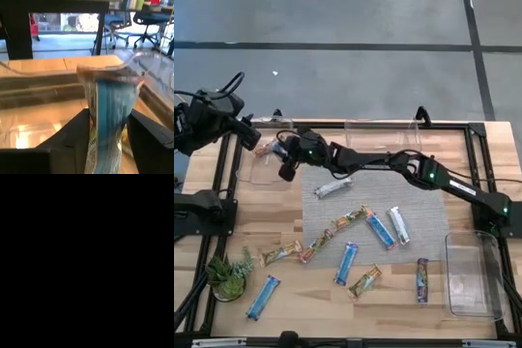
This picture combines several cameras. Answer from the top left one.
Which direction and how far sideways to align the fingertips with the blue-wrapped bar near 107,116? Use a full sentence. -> Relative to the jaws, the side-to-side position of the blue-wrapped bar near 107,116 is 0.1 in left.
